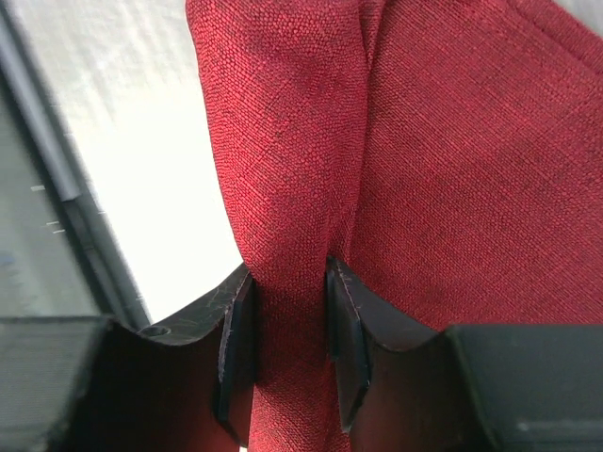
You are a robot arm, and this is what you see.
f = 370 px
Measured from the camera, the napkin at (452, 141) is 12.3 cm away.
The distance of the napkin at (452, 141) from pixel (307, 250) is about 6.1 cm.
Straight-line distance, pixel (369, 212) to pixel (256, 124): 5.5 cm.
From the camera's viewpoint, the closer of pixel (537, 386) and pixel (256, 124) is pixel (537, 386).
